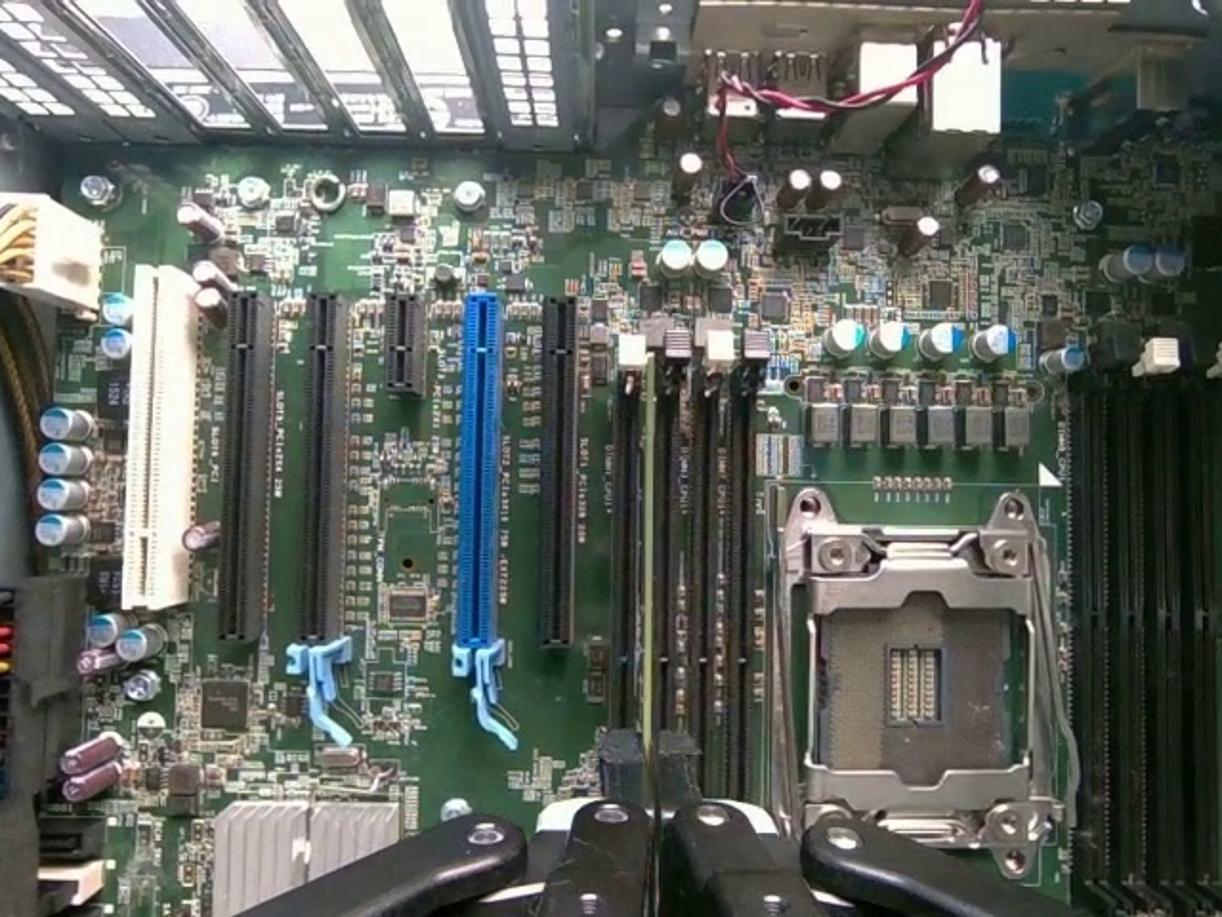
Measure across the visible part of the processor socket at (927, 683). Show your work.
Actual size ~ 6.9 cm
Edge pixels: (805, 681), (1061, 686)
Size in pixels = sqrt((1061 - 805)**2 + (686 - 681)**2) = 256 px
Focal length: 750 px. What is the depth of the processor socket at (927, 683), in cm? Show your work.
Depth = focal length * actual size / size in pixels = 750 * 6.9 / 256 = 20.2 cm
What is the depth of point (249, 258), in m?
0.20
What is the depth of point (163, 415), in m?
0.19
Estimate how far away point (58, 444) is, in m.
0.19
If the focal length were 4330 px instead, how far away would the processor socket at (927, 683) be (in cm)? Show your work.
Depth = focal length * actual size / size in pixels = 4330 * 6.9 / 256 = 116.7 cm
